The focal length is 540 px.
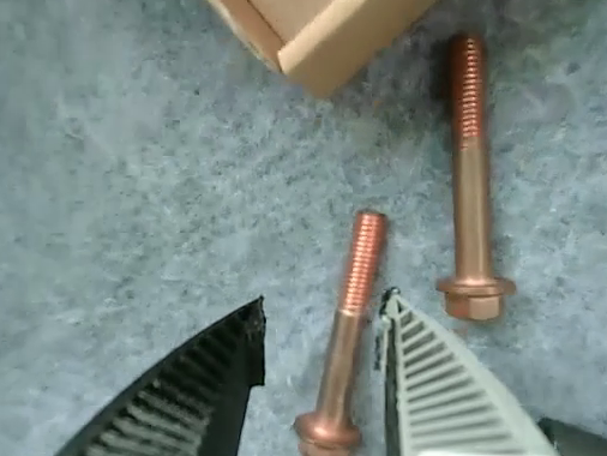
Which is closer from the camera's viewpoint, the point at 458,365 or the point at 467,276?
the point at 458,365

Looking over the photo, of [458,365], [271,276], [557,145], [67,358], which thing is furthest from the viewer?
[67,358]

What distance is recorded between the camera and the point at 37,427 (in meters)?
0.194

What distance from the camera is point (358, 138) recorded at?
15.7 centimetres

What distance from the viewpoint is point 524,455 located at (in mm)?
80

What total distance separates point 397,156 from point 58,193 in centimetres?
11.3

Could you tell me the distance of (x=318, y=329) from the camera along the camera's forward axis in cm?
16.6

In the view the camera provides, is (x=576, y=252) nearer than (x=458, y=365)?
No

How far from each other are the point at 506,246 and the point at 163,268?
105 mm

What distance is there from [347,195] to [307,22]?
0.166ft

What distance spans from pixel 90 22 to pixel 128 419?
134mm

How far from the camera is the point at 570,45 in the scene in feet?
0.467

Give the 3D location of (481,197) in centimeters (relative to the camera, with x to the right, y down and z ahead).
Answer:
(4.7, -0.8, 14.5)

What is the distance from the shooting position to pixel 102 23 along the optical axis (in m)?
0.172

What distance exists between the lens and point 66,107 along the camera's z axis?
17.8 cm

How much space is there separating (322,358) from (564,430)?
6.9cm

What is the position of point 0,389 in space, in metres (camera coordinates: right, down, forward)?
(-0.110, 0.059, 0.196)

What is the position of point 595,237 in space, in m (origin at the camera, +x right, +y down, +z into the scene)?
(0.078, 0.002, 0.146)

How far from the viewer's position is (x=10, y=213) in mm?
187

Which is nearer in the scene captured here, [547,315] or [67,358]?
[547,315]

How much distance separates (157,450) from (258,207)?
9.2 cm

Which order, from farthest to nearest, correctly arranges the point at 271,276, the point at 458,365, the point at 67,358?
the point at 67,358 > the point at 271,276 > the point at 458,365

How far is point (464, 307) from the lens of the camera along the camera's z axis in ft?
0.477
